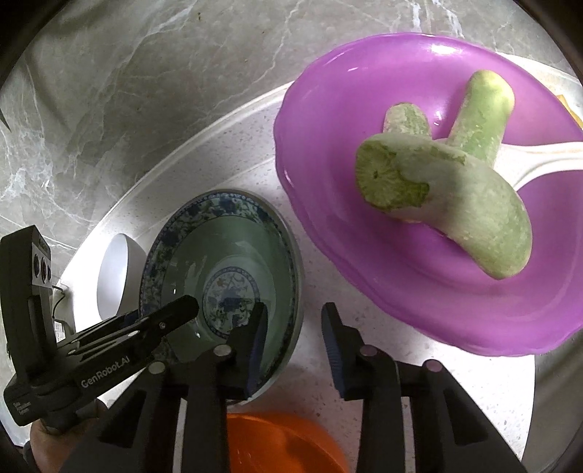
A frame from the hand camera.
Question: Compute the depth of the spot at (x=225, y=365) in camera coordinates. Use centimeters.
Answer: ~7.1 cm.

Question: Compute the depth of the spot at (x=326, y=373) in camera coordinates. Use centimeters.
Answer: ~13.1 cm.

Question: Compute the depth of the spot at (x=309, y=85) in camera coordinates. Use centimeters.
Answer: ~11.1 cm.

Question: Compute the depth of the spot at (x=306, y=270) in camera coordinates. Use centimeters.
Answer: ~15.9 cm.

Question: Compute the depth of the spot at (x=235, y=413) in camera coordinates. Use centimeters.
Answer: ~9.9 cm.

Question: Compute the depth of the spot at (x=464, y=149) in camera coordinates. Use centimeters.
Answer: ~8.7 cm.

